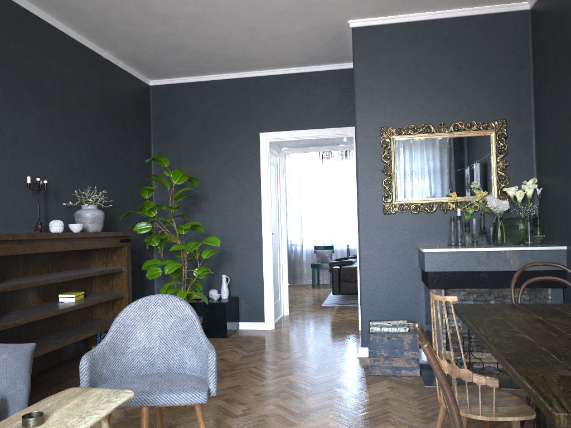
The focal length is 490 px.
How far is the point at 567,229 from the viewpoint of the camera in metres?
3.51

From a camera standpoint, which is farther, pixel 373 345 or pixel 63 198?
pixel 63 198

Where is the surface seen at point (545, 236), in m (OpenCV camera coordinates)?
(2.09, 0.11, 3.98)

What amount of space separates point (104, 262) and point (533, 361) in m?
3.93

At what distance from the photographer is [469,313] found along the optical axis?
235 cm

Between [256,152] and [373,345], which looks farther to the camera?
[256,152]

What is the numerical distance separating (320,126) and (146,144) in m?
2.08

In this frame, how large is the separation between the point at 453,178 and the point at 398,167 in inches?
18.3

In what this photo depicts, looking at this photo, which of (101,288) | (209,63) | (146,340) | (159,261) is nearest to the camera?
(146,340)

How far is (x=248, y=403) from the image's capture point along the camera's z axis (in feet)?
10.8

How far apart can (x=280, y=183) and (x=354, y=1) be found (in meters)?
2.96

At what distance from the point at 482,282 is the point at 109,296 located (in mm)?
3038

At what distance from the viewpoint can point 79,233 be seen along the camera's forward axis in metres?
3.72

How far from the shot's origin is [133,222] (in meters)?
5.52

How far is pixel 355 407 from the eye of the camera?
3150 mm

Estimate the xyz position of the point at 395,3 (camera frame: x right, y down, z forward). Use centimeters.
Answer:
(91, -181, 410)

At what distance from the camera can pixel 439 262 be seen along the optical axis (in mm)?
3709

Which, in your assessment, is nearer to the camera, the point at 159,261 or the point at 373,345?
the point at 373,345

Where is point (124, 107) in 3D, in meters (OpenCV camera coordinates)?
(-1.76, -1.25, 5.40)

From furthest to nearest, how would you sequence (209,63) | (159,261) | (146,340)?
1. (209,63)
2. (159,261)
3. (146,340)

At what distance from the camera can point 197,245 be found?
4599mm

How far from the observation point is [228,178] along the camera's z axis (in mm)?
5830

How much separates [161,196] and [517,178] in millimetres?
3899
